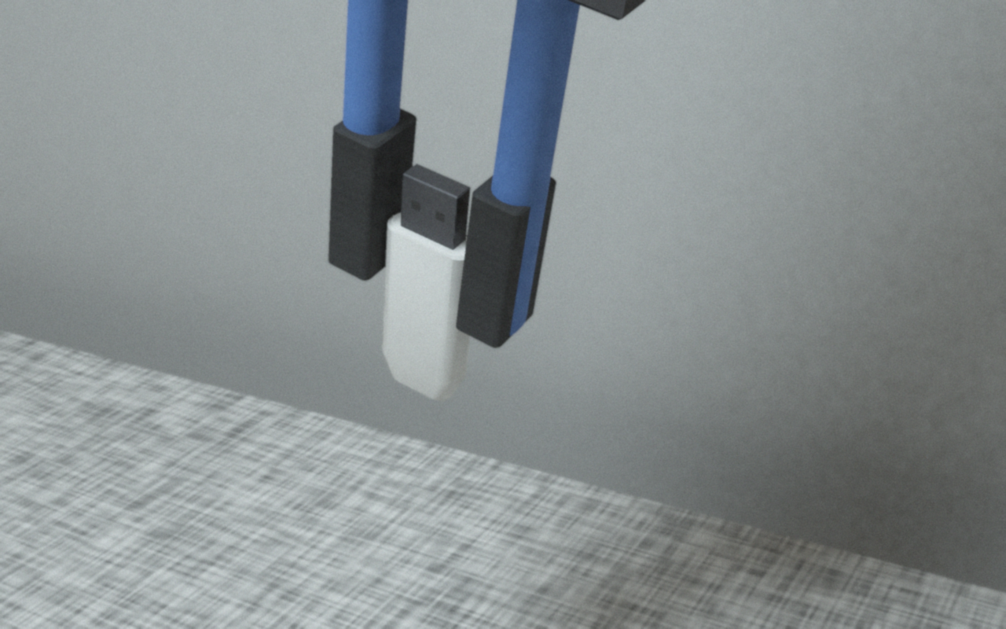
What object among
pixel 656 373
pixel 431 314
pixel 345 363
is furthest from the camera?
pixel 345 363

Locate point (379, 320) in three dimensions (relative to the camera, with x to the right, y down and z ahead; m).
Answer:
(-0.054, 0.003, 0.564)

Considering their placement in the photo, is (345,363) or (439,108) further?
(345,363)

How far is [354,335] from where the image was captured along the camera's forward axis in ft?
1.886

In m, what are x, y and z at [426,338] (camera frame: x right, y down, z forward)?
(-0.015, 0.005, 0.251)

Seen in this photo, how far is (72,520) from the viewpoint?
0.464 metres

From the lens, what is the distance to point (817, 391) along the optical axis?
0.466 meters

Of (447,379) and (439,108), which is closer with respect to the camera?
(447,379)

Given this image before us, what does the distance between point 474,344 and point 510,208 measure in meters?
0.325

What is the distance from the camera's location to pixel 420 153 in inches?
20.41

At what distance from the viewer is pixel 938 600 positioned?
39.9cm

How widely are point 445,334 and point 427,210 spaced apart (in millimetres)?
26

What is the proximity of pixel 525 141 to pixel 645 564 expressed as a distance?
24.3 cm

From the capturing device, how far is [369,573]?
1.396 ft

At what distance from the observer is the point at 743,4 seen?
0.427m

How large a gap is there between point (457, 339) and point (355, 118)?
4.8 centimetres

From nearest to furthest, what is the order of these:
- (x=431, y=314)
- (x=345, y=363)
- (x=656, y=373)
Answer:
(x=431, y=314) < (x=656, y=373) < (x=345, y=363)

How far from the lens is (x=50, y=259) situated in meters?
0.666

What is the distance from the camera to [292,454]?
50.0 cm

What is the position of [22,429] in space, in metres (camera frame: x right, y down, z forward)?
(-0.197, 0.047, 0.529)

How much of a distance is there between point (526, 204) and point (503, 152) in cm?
1.1

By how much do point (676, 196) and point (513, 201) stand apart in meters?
0.257

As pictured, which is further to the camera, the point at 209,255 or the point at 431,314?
the point at 209,255
